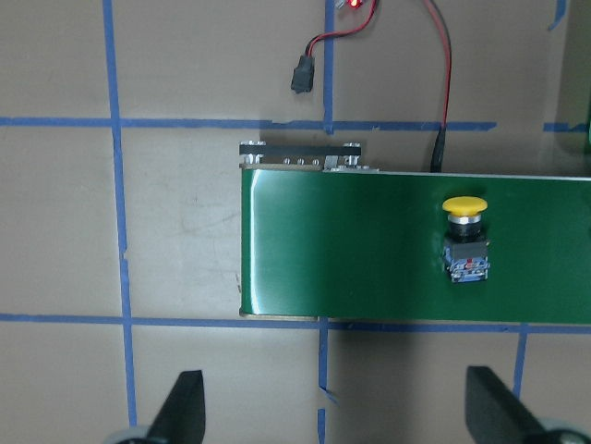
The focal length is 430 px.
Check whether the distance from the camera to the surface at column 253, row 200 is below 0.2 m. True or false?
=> False
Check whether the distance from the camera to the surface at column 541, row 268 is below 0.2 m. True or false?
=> False
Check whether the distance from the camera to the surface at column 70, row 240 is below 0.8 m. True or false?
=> True
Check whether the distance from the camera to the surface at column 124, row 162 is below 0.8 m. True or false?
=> True
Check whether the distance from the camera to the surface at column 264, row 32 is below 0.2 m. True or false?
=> False
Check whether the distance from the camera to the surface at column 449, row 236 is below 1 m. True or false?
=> True
